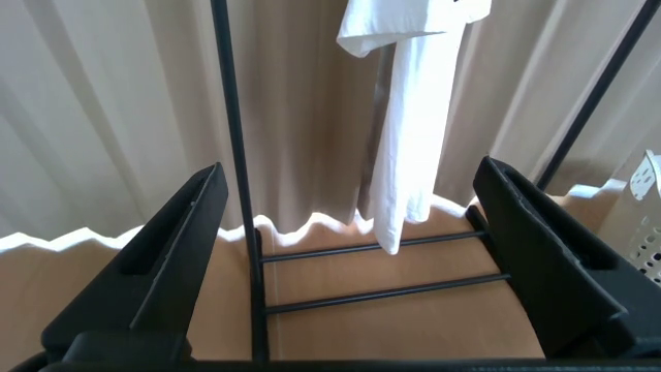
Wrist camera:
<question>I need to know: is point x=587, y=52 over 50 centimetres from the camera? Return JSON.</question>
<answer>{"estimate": true}</answer>
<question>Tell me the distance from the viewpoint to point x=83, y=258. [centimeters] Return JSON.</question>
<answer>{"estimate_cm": 100.8}</answer>
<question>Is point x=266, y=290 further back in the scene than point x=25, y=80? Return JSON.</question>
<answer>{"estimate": true}</answer>
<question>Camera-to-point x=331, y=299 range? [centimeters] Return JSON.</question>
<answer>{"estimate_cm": 93.2}</answer>
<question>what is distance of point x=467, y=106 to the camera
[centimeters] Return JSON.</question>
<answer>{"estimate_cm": 97.6}</answer>
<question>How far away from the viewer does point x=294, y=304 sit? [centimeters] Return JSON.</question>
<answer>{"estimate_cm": 91.9}</answer>
